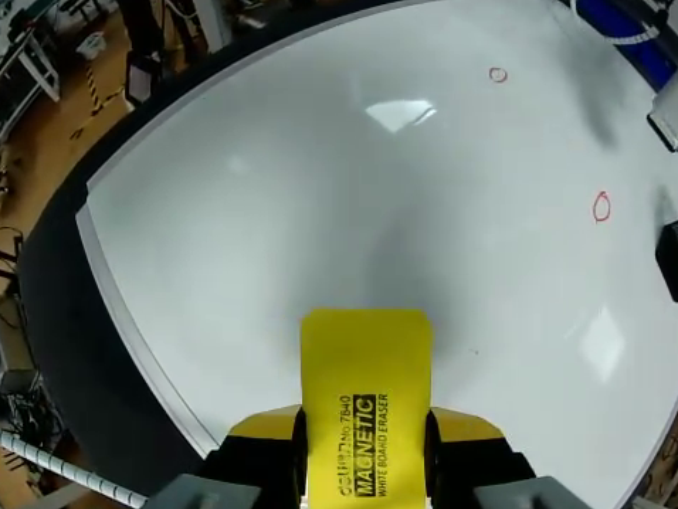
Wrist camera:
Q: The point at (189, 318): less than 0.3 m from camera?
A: Yep.
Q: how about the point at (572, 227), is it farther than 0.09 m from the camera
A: Yep.
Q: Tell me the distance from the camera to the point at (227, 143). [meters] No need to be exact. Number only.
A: 0.20
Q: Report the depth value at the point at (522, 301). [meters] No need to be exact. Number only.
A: 0.17
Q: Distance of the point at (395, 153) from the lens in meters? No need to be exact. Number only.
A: 0.20
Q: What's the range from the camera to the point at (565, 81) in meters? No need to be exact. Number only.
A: 0.23
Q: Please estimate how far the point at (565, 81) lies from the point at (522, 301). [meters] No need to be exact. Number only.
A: 0.29
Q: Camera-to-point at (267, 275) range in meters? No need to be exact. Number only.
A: 0.18
